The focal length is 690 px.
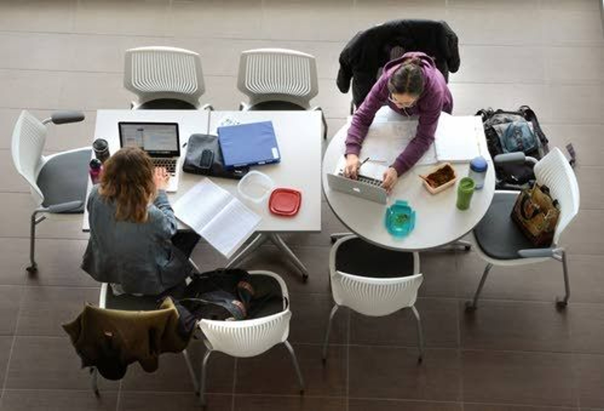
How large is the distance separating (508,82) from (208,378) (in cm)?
283

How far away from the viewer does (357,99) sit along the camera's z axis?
408 cm

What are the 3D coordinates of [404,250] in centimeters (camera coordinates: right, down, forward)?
(49, 22, 333)

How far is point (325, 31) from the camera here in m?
5.00

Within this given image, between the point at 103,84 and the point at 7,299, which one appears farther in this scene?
the point at 103,84

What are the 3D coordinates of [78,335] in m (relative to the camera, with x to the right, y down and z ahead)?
(-1.01, 0.59, 3.12)

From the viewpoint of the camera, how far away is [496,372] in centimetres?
381

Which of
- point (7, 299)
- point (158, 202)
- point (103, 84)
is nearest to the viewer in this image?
point (158, 202)

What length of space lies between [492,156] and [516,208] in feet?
2.09

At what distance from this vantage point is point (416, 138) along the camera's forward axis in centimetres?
352

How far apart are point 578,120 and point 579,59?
514mm

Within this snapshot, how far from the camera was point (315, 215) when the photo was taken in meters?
3.45

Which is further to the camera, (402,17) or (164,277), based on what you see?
(402,17)

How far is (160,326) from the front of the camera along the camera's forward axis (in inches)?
121

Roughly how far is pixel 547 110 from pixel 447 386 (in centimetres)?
206

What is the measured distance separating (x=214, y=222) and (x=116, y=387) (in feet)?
3.72

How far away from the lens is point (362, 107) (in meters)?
3.58

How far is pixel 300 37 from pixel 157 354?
2.68 metres

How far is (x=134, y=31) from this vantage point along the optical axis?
4.99 m

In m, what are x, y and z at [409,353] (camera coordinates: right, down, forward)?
(0.61, 0.83, 3.88)

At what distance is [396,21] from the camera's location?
3.74m

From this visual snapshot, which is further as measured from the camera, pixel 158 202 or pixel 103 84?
pixel 103 84

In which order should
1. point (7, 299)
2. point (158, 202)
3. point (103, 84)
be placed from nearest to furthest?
1. point (158, 202)
2. point (7, 299)
3. point (103, 84)
